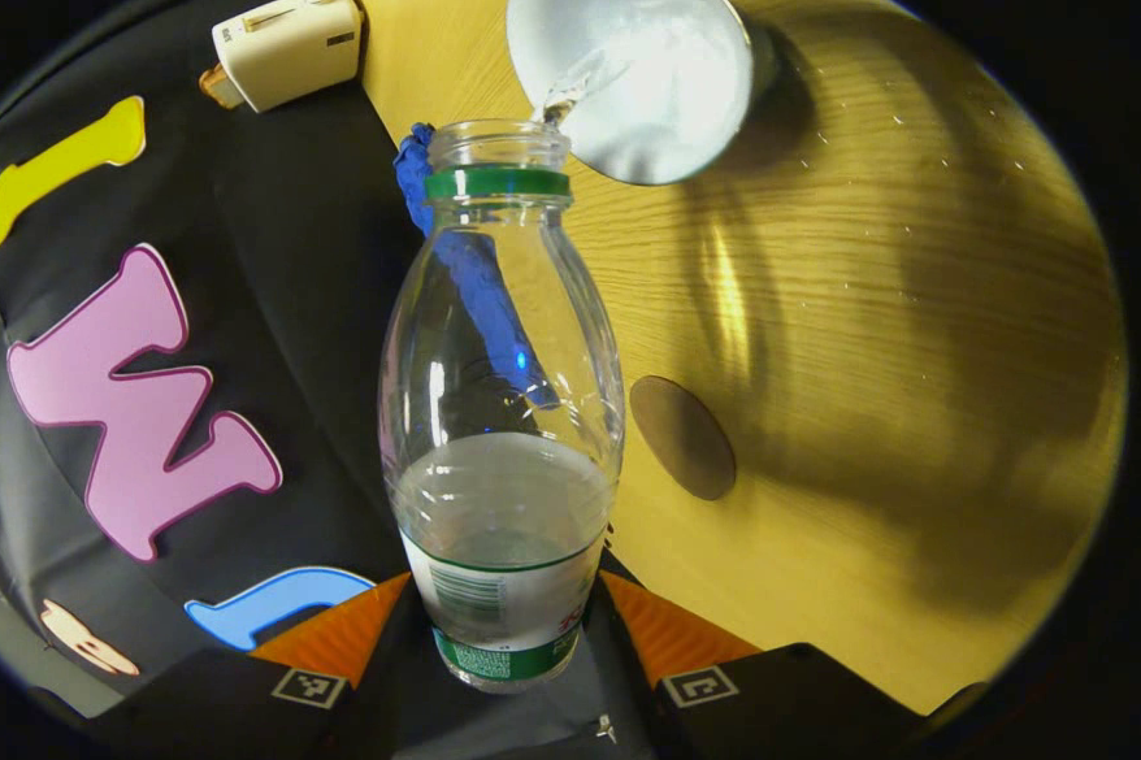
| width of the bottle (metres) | 0.051 |
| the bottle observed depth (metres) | 0.077 |
